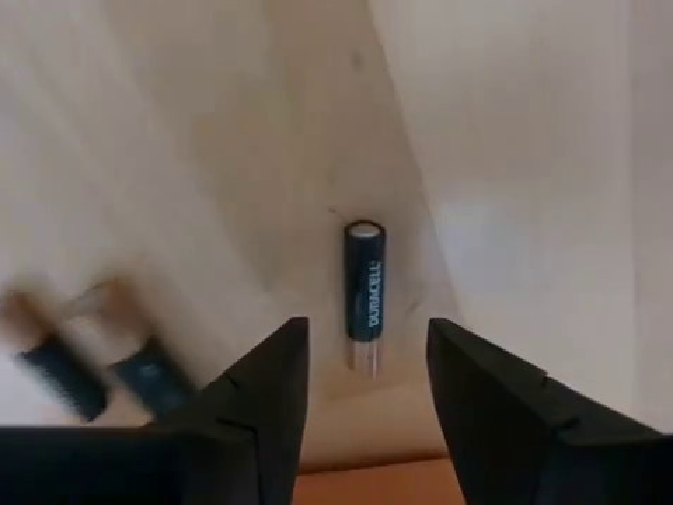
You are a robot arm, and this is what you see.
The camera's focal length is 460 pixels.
<question>what's the forward distance to the black-and-copper battery at pixel [362, 233] from the fingertips along the approach axis</question>
<answer>About 0.7 cm along the axis.</answer>
<question>how do i move the hand so it points straight at the black-and-copper battery at pixel [362, 233], left/right and up/down</question>
<answer>0.3 cm left and 2.2 cm up should do it.</answer>
